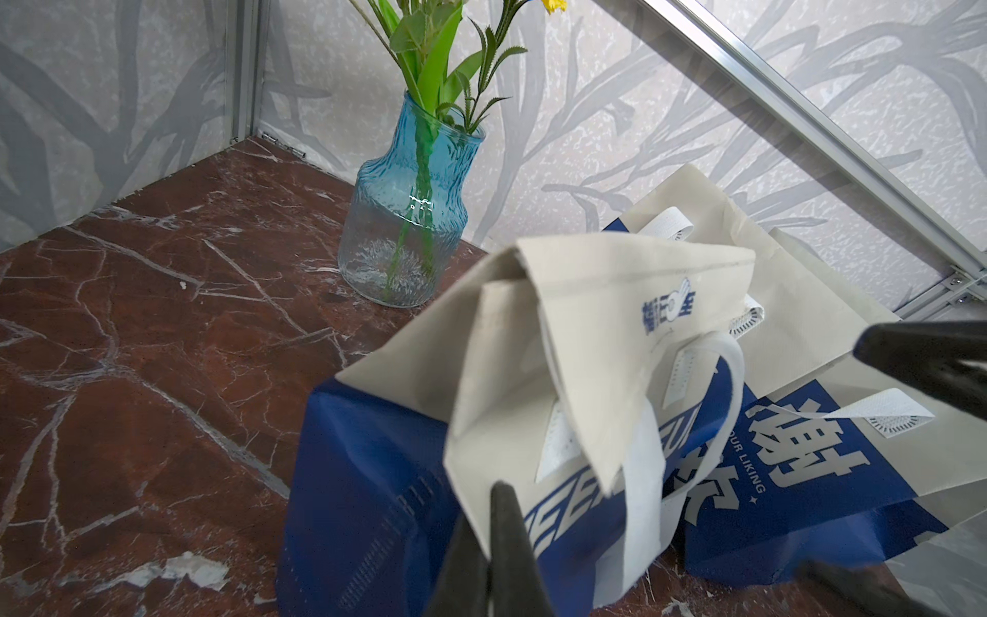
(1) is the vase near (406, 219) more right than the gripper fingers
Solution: no
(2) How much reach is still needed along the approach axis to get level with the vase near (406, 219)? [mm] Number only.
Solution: 277
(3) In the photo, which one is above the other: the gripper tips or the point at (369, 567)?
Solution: the gripper tips
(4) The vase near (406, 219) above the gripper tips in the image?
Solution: yes
